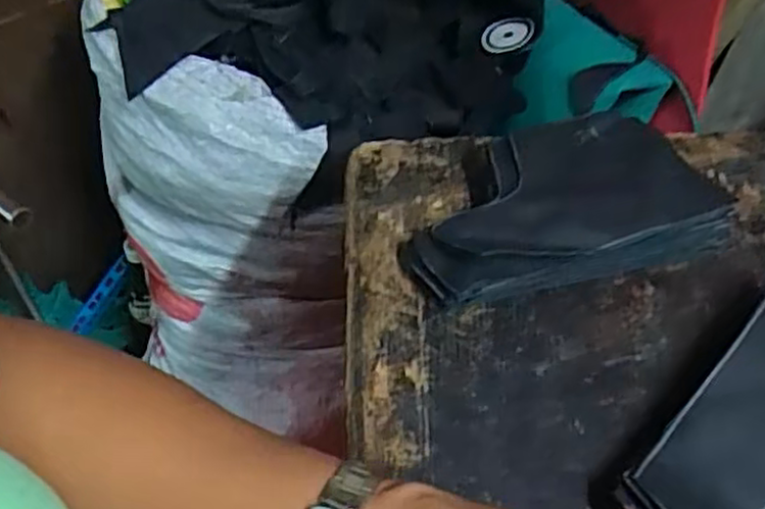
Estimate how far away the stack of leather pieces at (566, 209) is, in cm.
36.1
